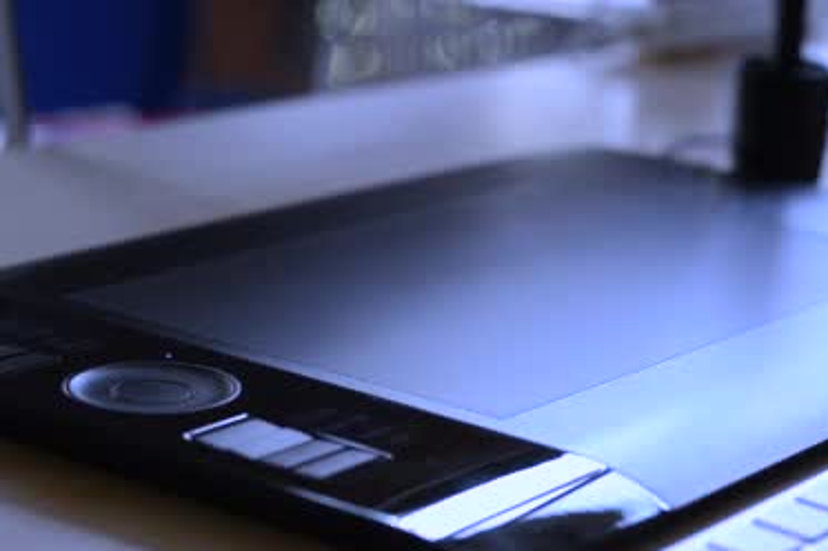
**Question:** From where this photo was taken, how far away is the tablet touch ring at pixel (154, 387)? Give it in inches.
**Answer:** Close to 25.2 in.

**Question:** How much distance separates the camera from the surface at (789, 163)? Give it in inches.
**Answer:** Looks like 35.9 in.

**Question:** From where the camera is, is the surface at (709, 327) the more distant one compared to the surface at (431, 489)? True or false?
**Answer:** True

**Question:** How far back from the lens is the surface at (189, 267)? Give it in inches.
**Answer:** Around 29.3 in.

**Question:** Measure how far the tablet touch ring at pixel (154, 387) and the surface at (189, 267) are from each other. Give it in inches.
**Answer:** Roughly 4.3 in in a straight line.

